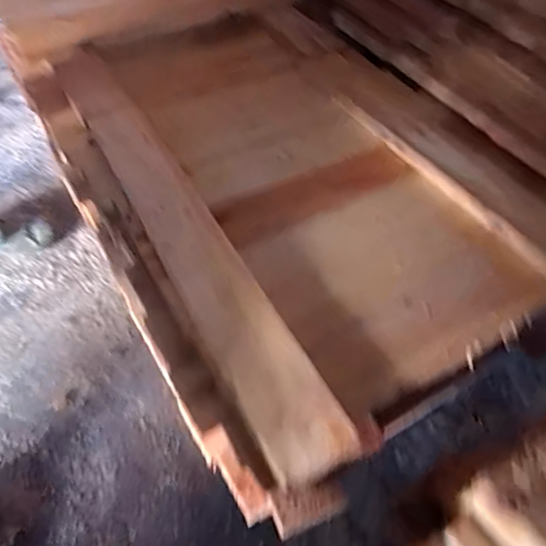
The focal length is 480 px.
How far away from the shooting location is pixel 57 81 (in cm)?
68.1

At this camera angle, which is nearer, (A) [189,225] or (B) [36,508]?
(A) [189,225]

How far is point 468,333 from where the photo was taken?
0.480m

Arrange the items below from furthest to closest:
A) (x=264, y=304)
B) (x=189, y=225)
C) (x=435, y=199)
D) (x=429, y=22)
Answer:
1. (x=429, y=22)
2. (x=435, y=199)
3. (x=189, y=225)
4. (x=264, y=304)

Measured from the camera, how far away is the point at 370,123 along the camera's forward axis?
26.30 inches

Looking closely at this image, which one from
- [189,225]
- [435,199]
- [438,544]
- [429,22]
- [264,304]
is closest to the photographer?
[438,544]

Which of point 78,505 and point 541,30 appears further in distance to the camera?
point 78,505

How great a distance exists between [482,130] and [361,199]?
216mm

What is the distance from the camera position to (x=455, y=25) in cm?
65.2

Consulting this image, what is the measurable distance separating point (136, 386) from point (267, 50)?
1.891 feet

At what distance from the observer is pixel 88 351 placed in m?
0.779

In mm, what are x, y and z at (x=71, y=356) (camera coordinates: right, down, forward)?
(-323, 133, 771)

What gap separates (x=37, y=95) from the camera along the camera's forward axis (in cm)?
69.2

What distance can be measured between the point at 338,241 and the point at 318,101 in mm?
266

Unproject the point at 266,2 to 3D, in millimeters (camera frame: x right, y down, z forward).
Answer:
(-11, -471, 839)

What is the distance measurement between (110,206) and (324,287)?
11.00 inches

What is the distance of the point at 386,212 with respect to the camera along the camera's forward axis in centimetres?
57.6

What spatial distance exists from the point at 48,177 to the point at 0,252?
22.5 centimetres

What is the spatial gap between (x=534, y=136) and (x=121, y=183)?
1.677 feet

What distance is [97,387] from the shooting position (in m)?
0.740

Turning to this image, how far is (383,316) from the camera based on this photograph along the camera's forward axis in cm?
48.3

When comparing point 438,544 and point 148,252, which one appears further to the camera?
point 148,252

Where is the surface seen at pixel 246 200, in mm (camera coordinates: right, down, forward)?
(-32, -86, 577)
